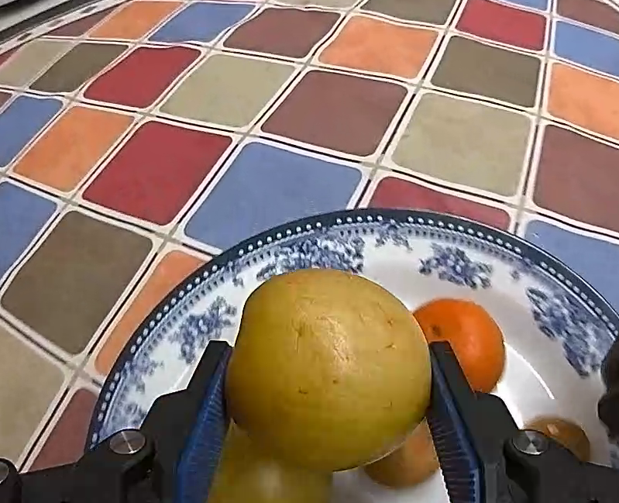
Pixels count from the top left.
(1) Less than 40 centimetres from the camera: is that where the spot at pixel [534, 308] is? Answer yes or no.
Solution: Yes
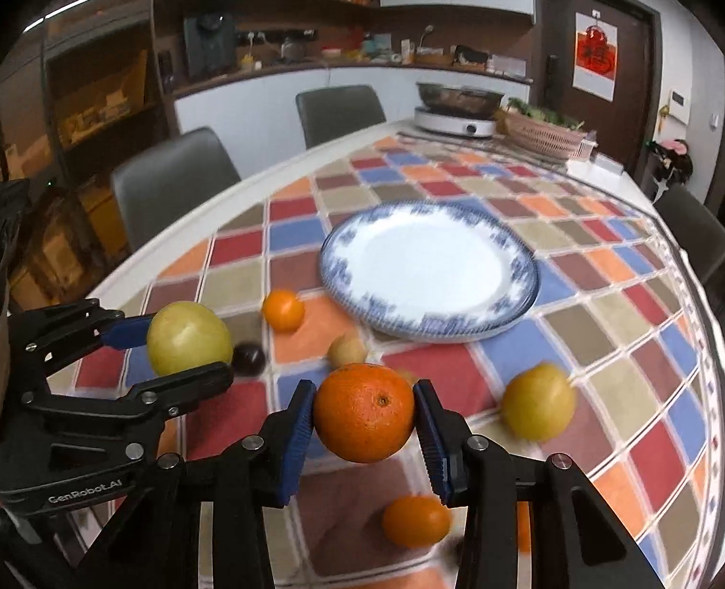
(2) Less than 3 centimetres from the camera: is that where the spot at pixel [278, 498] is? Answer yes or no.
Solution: No
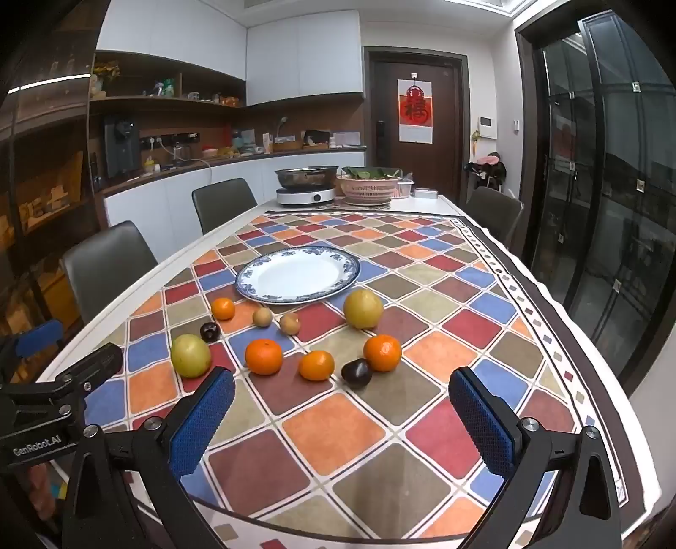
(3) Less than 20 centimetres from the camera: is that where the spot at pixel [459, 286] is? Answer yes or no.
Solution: No
